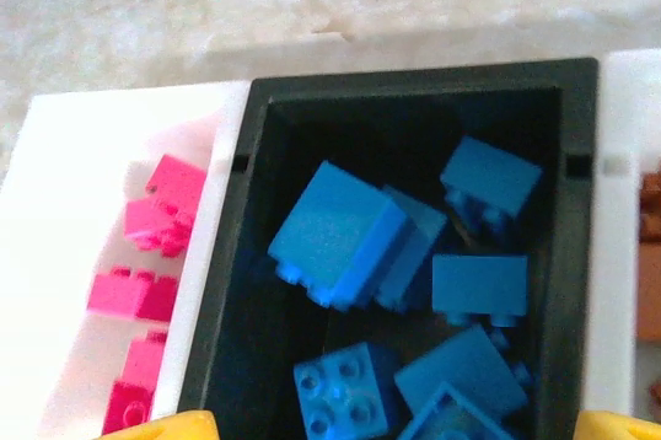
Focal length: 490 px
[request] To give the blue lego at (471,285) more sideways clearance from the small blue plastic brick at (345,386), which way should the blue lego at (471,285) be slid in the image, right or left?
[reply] Right
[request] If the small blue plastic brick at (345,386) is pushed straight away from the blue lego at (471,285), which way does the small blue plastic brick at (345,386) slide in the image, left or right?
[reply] Left
